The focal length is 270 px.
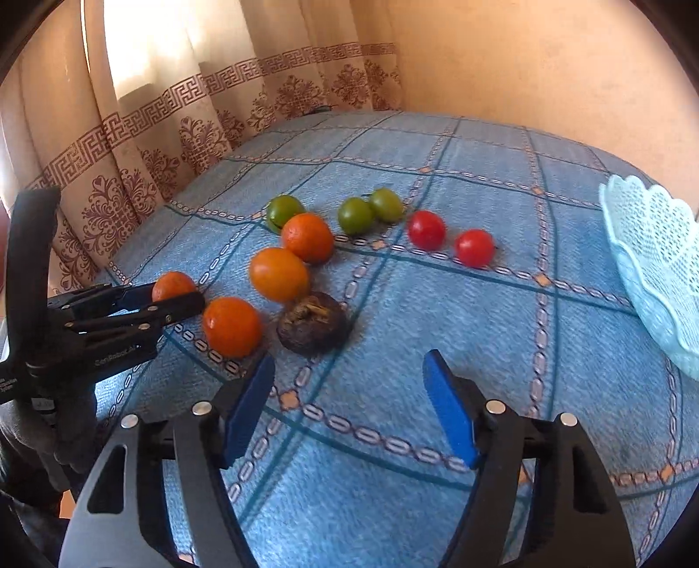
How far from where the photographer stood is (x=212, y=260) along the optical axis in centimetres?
22.2

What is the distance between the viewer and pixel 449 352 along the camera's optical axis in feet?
0.45

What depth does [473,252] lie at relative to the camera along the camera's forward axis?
16.1 cm

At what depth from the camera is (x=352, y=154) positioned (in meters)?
0.32

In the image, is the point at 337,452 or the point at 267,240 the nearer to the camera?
the point at 337,452

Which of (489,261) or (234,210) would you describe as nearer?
(489,261)

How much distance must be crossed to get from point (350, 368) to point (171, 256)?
23.2 centimetres

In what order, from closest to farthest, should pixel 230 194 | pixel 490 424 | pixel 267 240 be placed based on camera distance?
pixel 490 424, pixel 267 240, pixel 230 194

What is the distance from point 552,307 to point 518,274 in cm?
3.5

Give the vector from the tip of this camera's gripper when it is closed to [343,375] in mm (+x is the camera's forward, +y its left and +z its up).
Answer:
(13, 3, -13)

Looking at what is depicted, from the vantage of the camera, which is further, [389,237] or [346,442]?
[389,237]

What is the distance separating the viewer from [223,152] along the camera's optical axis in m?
0.43

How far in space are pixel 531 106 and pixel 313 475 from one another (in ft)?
3.87

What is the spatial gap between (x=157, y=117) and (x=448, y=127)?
527mm

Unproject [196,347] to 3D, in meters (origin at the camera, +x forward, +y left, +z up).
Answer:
(0.166, 0.107, -0.043)

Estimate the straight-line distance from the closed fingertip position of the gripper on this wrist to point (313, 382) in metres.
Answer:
0.03

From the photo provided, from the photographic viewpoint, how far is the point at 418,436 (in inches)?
4.44

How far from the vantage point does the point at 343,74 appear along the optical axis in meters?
0.60

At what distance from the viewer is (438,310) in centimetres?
15.7

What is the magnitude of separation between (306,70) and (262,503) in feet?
2.50

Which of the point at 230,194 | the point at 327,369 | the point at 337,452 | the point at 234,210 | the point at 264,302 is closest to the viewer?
the point at 337,452

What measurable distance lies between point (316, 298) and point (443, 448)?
0.11 m

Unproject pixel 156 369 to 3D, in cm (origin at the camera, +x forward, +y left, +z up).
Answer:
(15.7, 14.2, -6.2)

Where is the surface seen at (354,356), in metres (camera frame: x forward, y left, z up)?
(0.149, -0.004, -0.040)

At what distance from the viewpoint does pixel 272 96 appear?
1.803 feet

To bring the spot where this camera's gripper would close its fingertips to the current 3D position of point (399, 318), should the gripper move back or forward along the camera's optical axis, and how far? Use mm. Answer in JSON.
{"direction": "forward", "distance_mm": 29}

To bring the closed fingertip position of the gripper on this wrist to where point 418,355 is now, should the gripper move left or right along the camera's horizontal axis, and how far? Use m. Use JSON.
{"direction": "right", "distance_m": 0.038}
